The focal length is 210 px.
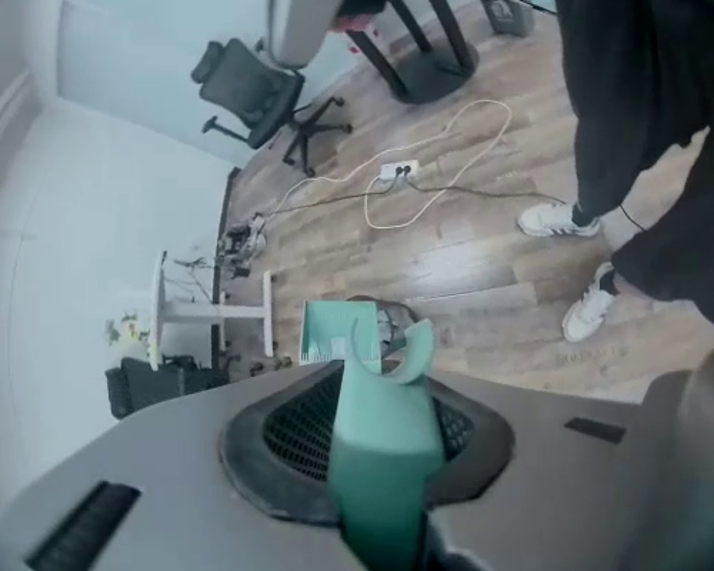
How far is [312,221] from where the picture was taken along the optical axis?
131.5 centimetres

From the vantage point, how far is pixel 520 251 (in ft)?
2.107

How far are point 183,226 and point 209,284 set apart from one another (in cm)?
70.0

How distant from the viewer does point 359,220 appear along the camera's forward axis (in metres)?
1.080

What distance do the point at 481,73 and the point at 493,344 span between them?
1.298 m

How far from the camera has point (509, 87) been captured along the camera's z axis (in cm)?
62.2

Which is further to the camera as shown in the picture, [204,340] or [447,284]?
[204,340]

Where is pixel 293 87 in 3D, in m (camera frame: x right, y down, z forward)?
(-0.387, -1.148, 0.930)

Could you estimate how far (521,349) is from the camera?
0.622 m

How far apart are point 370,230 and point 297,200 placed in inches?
28.68

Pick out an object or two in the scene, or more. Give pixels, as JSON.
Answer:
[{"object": "pan", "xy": [327, 330]}, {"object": "can", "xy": [397, 321]}, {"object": "green handle grip", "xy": [383, 478]}]

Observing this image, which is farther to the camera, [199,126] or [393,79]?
[199,126]

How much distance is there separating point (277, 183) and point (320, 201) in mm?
681

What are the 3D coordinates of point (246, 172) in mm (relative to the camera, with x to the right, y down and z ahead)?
(-1347, -1331, 2205)

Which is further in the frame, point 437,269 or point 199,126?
point 199,126

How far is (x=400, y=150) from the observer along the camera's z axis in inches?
37.89

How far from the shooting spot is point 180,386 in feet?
2.702

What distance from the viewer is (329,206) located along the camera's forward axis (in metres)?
1.233
